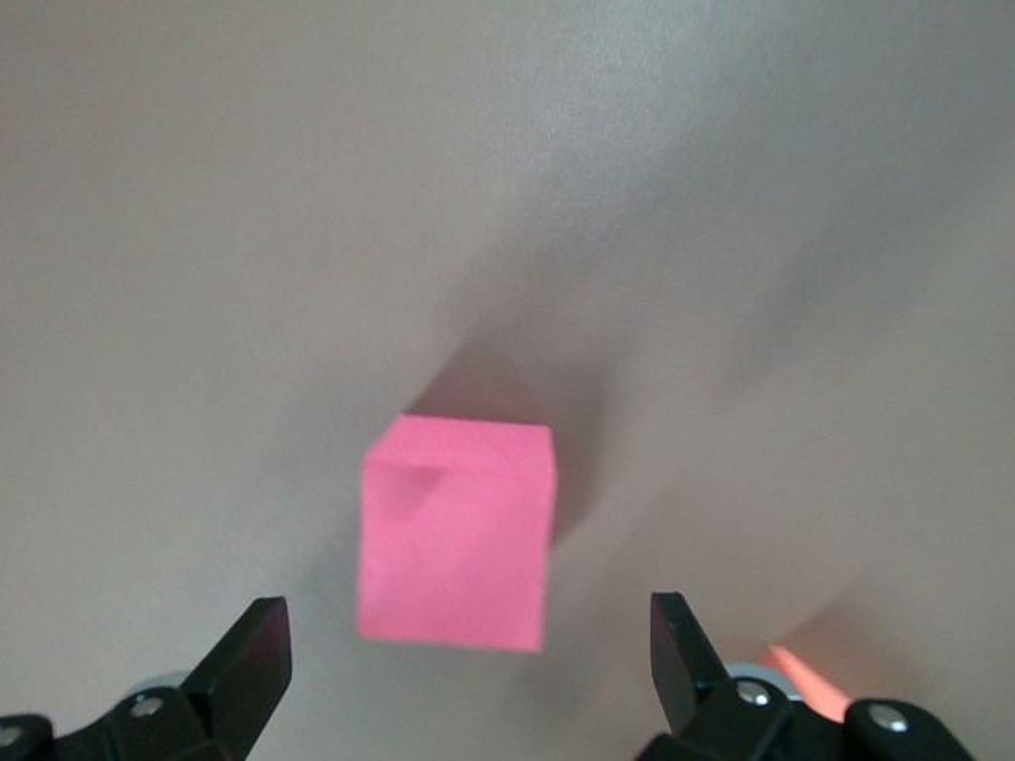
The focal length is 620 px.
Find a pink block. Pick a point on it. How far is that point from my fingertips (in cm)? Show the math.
Where the fingertips would meet: at (471, 606), depth ≈ 16.4 cm
Pink block: at (460, 492), depth ≈ 18.4 cm
Ahead = object depth − fingertip depth = 18.4 − 16.4 = 2.0 cm
Right of the fingertips ≈ -0.4 cm
Down from the fingertips ≈ -2.7 cm
Straight-line distance = √(ahead² + right² + down²) = √(2.0² + (-0.4)² + (-2.7)²) = 3.4 cm
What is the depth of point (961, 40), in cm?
21.1
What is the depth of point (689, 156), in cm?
22.1
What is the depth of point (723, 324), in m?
0.231
